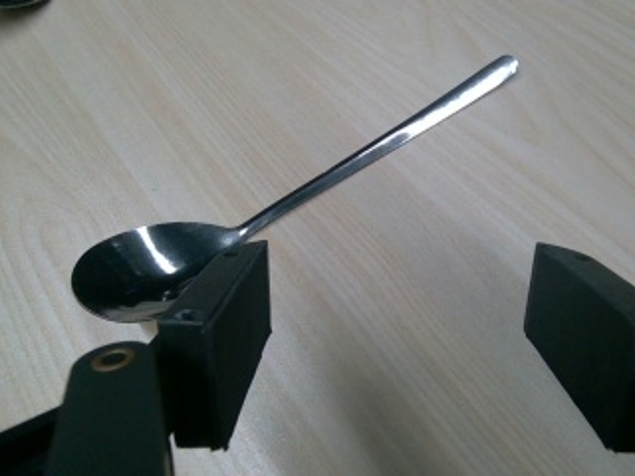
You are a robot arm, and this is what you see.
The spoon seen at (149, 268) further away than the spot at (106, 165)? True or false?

false

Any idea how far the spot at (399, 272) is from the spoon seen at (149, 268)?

81 mm

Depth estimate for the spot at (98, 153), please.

181 mm

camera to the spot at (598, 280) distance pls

76 mm

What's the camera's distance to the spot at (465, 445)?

125 mm

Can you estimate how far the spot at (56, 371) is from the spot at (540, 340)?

147 mm

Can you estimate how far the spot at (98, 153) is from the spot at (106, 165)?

7 mm

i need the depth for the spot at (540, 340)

91 mm

